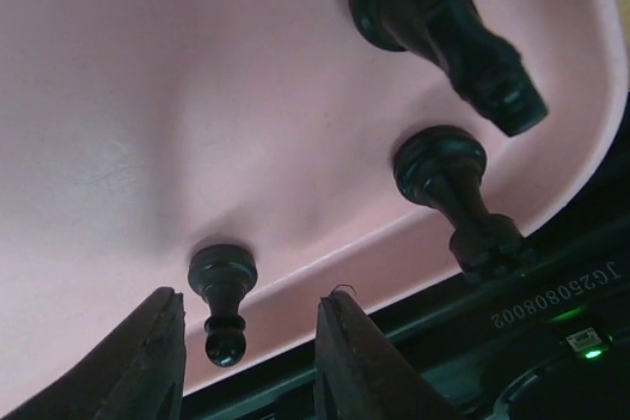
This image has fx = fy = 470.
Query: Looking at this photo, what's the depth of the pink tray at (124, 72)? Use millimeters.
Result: 77 millimetres
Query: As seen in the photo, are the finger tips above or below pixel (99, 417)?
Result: above
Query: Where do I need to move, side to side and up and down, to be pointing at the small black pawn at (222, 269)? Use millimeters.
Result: 8 millimetres to the left and 3 millimetres up
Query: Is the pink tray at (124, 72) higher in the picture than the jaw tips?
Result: yes
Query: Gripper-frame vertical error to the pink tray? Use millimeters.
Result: 50 millimetres up
